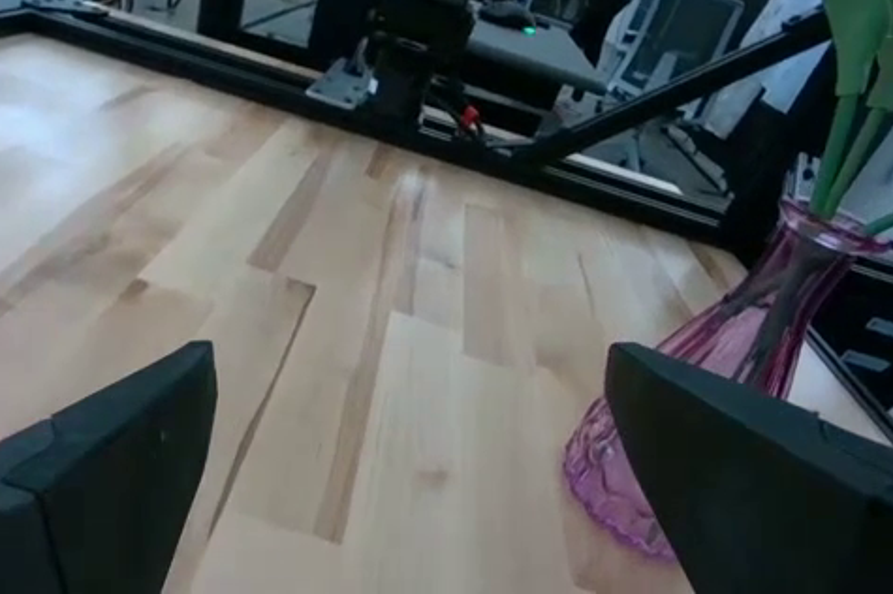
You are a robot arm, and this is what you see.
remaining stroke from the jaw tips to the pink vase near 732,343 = 102 mm
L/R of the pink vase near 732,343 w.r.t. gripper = Right
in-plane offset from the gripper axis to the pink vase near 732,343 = Right 126 mm / down 48 mm
